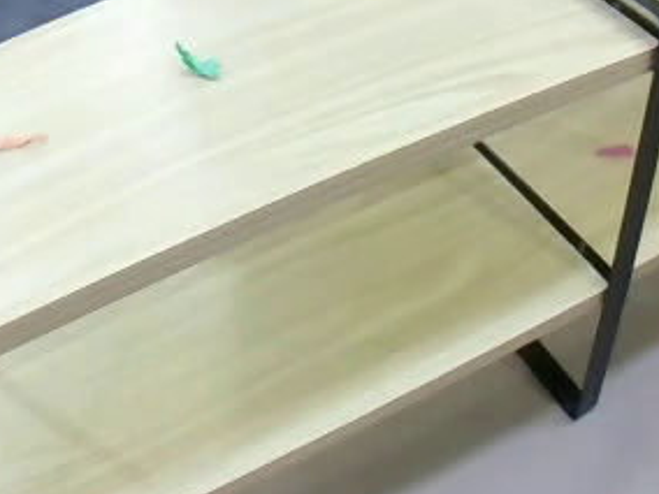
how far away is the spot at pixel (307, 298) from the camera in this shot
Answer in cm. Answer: 52.3
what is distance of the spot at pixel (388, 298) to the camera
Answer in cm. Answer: 51.7
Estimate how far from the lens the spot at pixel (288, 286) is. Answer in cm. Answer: 53.1
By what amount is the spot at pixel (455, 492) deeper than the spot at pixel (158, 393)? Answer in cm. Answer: 10.4
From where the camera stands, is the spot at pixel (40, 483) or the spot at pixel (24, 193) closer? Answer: spot at pixel (24, 193)
